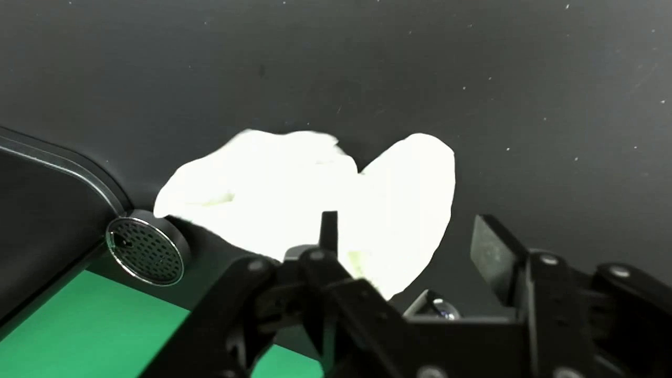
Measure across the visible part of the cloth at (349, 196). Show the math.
Actual size ≈ 21.2 cm
Opposite edges: (217, 150), (444, 229)
Size in pixels = √((444 − 217)² + (229 − 150)²) = 240 px
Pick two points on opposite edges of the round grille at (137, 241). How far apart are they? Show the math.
Actual size ≈ 8.9 cm
Opposite edges: (107, 227), (185, 265)
Size in pixels = √((185 − 107)² + (265 − 227)²) = 87 px
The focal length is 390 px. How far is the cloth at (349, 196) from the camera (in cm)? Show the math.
Depth = focal length × actual size / size in pixels = 390 × 21.2 / 240 = 34.5 cm
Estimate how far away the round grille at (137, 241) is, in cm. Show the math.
Depth = focal length × actual size / size in pixels = 390 × 8.9 / 87 = 39.9 cm
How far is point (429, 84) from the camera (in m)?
0.272
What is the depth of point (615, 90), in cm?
24.5
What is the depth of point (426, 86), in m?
0.274
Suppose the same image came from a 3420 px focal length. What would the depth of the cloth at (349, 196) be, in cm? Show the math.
Depth = focal length × actual size / size in pixels = 3420 × 21.2 / 240 = 302.1 cm
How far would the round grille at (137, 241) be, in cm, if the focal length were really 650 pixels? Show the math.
Depth = focal length × actual size / size in pixels = 650 × 8.9 / 87 = 66.5 cm
